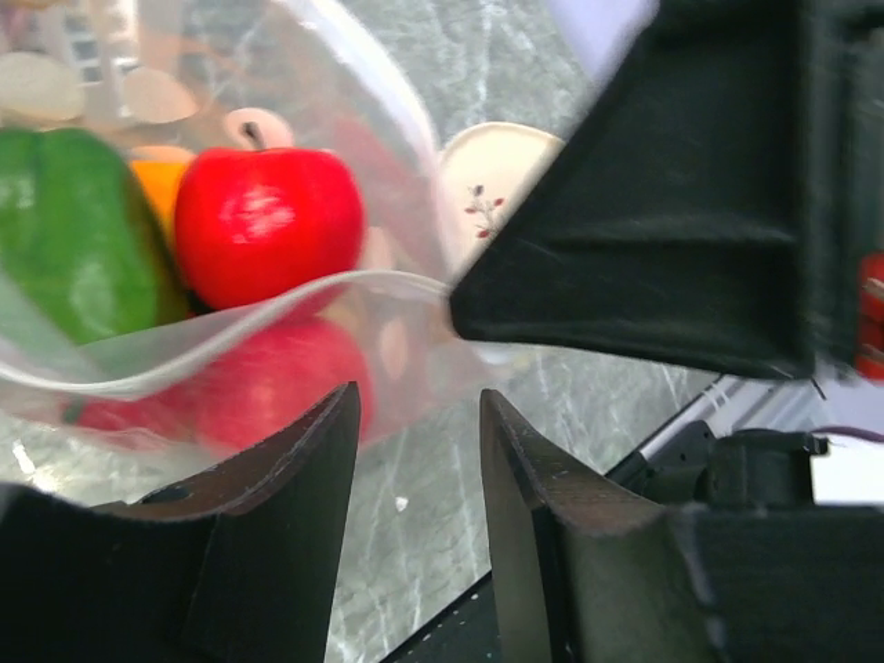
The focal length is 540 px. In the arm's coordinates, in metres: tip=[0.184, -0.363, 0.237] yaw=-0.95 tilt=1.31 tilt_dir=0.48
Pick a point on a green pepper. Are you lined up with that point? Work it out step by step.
Green pepper: pixel (84, 252)
Where the gripper would land if it went straight down: (269, 486)
Error right in the image ≈ -0.094 m
Error up in the image ≈ 0.047 m
Image right, in the arm's axes = (cos(yaw), sin(yaw)) = (cos(-0.95), sin(-0.95)) = (0.582, -0.813)
Image up, in the arm's axes = (-sin(yaw), cos(yaw)) = (0.813, 0.582)
Move = error right * image right + error up * image up = -0.094 * (0.582, -0.813) + 0.047 * (0.813, 0.582) = (-0.016, 0.104) m
Target = tip + move = (0.184, -0.363) + (-0.016, 0.104) = (0.168, -0.259) m
Distance to move = sqrt((-0.016)^2 + 0.104^2) = 0.105 m
Lined up (within 0.02 m)? 0.105 >= 0.02, so no
